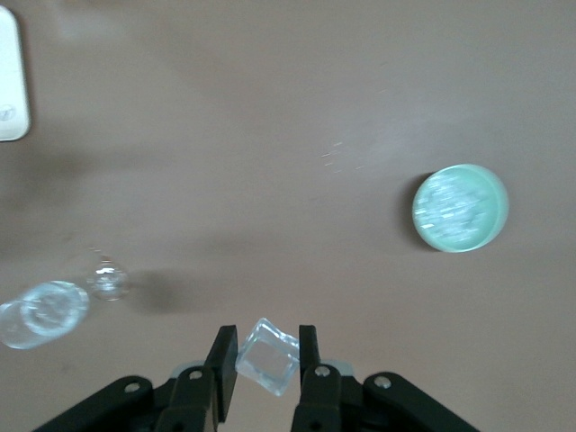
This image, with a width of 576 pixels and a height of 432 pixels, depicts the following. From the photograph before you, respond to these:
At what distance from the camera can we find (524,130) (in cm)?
57.1

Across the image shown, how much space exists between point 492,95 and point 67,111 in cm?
72.2

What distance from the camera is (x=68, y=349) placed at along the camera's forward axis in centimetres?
64.5

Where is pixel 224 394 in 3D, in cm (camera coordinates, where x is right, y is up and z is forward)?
(-2.4, -6.5, 12.6)

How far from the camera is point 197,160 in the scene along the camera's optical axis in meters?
0.600

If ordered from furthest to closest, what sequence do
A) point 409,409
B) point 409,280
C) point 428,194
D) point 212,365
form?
1. point 409,280
2. point 428,194
3. point 212,365
4. point 409,409

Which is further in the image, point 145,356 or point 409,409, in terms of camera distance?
point 145,356

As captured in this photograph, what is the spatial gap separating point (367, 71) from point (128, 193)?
1.508 ft

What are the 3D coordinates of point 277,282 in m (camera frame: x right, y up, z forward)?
(-0.022, -0.114, 0.614)

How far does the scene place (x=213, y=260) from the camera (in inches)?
24.25

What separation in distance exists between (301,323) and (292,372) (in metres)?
0.473

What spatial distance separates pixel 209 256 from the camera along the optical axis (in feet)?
2.020

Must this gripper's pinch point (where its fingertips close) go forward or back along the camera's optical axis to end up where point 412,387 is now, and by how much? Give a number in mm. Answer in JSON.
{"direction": "back", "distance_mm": 57}

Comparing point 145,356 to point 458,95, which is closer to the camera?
point 458,95

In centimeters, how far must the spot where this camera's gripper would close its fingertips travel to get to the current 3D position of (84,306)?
46.1

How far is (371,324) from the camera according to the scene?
24.16 inches

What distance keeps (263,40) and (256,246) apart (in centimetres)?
34.7

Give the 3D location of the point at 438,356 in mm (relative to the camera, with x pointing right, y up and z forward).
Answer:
(264, -248, 614)

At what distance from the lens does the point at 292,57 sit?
576 millimetres

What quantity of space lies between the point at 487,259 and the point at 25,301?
0.712m

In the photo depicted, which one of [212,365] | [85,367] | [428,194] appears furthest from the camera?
[85,367]

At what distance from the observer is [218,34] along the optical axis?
57.8 cm

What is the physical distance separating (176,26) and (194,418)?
63.8 centimetres

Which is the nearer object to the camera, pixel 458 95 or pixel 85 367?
pixel 458 95

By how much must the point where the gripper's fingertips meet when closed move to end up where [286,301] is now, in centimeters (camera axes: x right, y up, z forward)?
(0.5, -9.0, 45.3)

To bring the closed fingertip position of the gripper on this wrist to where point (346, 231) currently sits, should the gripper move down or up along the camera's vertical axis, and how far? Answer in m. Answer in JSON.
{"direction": "up", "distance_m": 0.035}

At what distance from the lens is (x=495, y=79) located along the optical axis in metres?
0.565
